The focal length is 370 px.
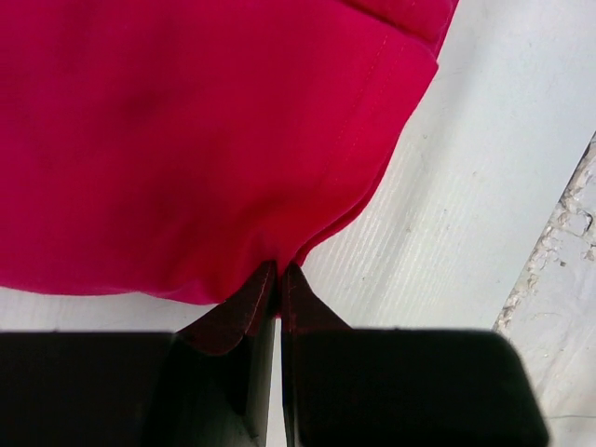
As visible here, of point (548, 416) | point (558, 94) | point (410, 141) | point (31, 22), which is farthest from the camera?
point (548, 416)

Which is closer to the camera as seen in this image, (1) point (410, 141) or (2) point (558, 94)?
(1) point (410, 141)

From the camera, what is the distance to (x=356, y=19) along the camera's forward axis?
0.449 ft

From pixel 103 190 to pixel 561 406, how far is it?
1.327 feet

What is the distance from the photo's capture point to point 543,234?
236 mm

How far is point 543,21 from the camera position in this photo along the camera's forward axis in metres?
0.182

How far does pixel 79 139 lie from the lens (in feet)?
0.424

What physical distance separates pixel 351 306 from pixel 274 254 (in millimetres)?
67

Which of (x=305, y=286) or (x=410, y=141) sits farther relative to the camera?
(x=410, y=141)

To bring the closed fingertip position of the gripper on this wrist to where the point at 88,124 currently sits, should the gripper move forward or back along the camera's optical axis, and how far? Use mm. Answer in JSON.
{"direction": "back", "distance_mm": 21}

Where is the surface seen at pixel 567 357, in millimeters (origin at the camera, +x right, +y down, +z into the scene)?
(227, 106, 299)

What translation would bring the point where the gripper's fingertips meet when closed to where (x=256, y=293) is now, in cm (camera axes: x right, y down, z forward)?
(-0.6, 0.2, -4.1)

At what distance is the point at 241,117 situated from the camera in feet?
0.466

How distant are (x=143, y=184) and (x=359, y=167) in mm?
89

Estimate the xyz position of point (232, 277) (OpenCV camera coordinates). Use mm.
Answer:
(-26, 20, 156)

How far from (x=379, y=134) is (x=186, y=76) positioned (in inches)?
3.17

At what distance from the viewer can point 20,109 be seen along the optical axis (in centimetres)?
12.0

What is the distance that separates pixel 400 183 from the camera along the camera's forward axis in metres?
0.183

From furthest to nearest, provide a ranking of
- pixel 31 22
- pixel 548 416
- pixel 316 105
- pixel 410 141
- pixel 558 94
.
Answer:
pixel 548 416 > pixel 558 94 > pixel 410 141 > pixel 316 105 > pixel 31 22

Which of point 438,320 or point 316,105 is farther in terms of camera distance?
point 438,320

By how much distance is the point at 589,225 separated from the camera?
0.248 meters

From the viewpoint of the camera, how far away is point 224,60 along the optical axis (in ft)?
0.436

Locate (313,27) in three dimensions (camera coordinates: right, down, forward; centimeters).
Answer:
(0.7, -7.6, 13.6)

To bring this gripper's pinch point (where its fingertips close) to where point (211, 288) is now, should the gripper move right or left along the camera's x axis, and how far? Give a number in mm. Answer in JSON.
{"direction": "left", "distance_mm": 30}

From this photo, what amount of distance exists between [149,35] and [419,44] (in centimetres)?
10.2

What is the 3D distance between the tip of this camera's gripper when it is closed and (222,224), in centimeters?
3.1

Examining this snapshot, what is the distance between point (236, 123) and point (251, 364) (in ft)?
0.339
